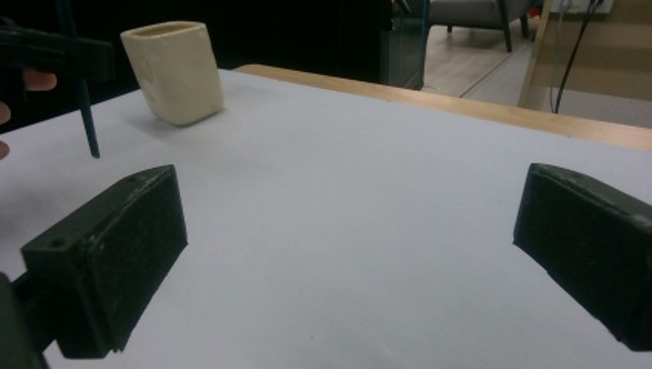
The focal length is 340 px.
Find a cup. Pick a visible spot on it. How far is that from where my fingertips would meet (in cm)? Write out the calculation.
Where the fingertips would meet: pixel (351, 203), depth ~ 11.2 cm
Cup: pixel (168, 49), depth ~ 36.6 cm
Forward = object depth - fingertip depth = 36.6 - 11.2 = 25.4 cm
Right of the fingertips ~ -18.2 cm
Down from the fingertips ~ -15.4 cm
Total distance = sqrt(forward**2 + right**2 + down**2) = sqrt(25.4**2 + (-18.2)**2 + (-15.4)**2) = 34.8 cm
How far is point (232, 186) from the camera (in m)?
0.305
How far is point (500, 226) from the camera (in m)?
0.236
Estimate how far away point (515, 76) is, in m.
2.484
